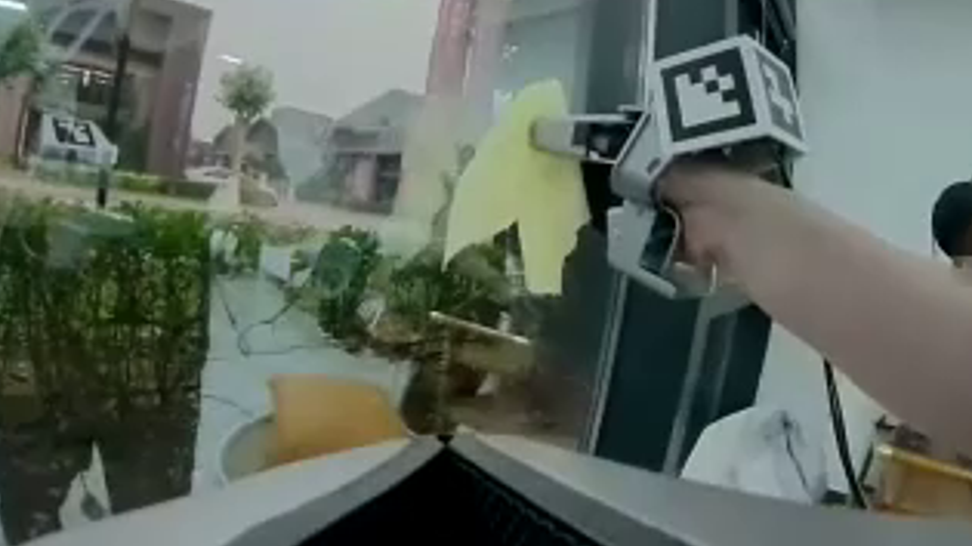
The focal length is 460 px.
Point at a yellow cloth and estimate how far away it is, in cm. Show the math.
Location: (510, 183)
Edge pixels: (474, 161), (584, 201)
Size in the image = sqrt((584 - 474)^2 + (201 - 161)^2) = 117 px
True size: about 10.0 cm
Distance from the camera = focal length * true size / size in the image = 460 * 10.0 / 117 = 39.3 cm
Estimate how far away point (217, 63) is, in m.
0.437
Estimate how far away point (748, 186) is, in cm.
26.0
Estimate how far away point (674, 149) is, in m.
0.266
